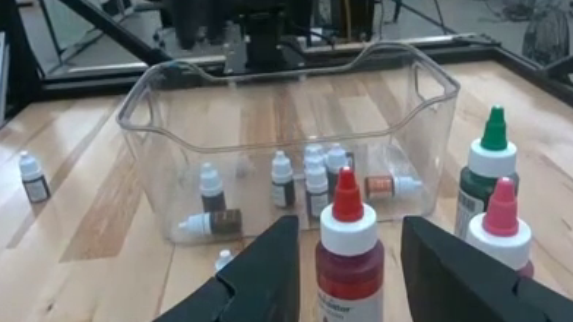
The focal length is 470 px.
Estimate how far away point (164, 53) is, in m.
0.749
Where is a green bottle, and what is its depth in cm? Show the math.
Pixel: (490, 161)
Edges: (462, 171), (518, 176)
Size in the image = √((518 − 462)² + (176 − 171)²) = 56 px
True size ≈ 3.2 cm
Distance = focal length × true size ÷ size in the image = 470 × 3.2 ÷ 56 = 26.9 cm
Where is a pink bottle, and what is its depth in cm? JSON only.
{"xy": [500, 231], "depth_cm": 20.7}
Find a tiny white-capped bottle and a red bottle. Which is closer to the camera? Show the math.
Tiny white-capped bottle: pixel (29, 166), depth ≈ 43.9 cm
Red bottle: pixel (351, 252), depth ≈ 22.0 cm
Comparison: 22.0 < 43.9
Closer to the camera: red bottle
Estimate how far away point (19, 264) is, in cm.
35.6
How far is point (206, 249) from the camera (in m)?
0.360
